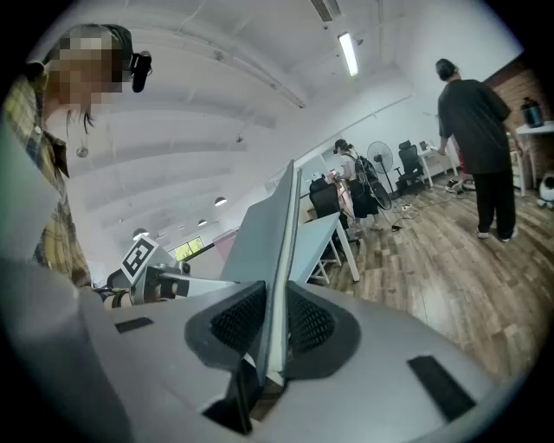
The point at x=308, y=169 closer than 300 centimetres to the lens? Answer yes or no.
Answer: No.
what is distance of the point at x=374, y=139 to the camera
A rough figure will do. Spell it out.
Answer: Two hundred fifty-six centimetres.
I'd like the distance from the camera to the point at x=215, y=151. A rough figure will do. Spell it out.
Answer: Three hundred sixty-five centimetres.
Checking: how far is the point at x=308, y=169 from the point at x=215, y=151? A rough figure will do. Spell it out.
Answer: Three hundred fifty-seven centimetres.
